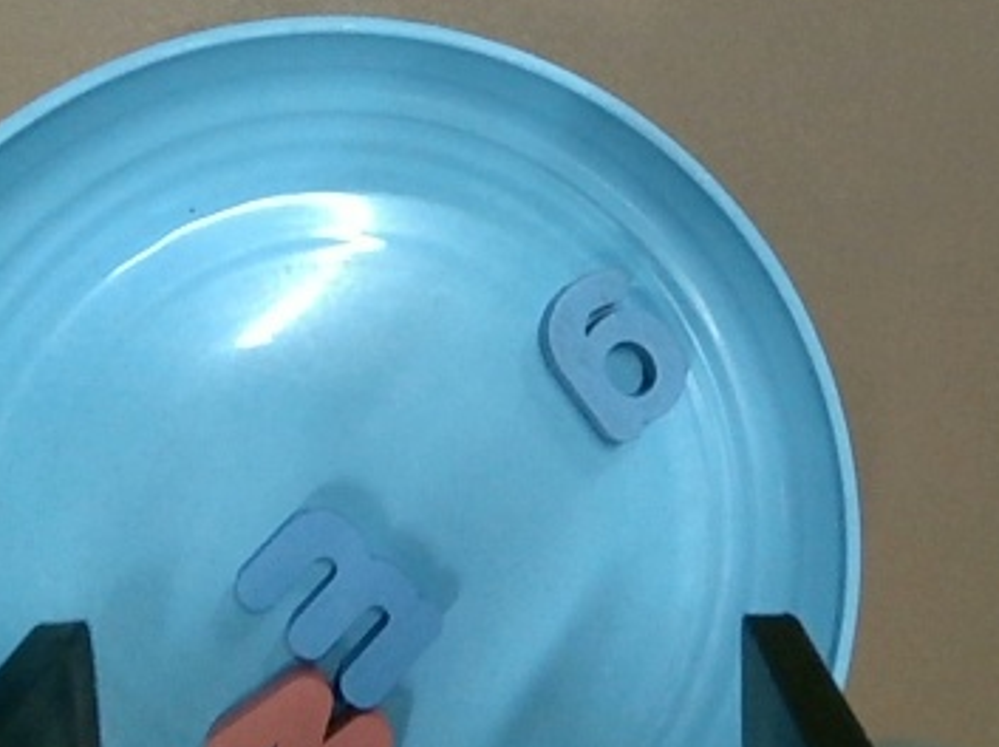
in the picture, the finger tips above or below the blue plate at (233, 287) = below
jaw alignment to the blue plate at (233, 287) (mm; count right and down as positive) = -41, -42
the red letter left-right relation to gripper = left
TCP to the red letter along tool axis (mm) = 38
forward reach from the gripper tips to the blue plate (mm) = 61
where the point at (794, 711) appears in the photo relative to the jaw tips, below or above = below
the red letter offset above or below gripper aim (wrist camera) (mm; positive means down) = 38
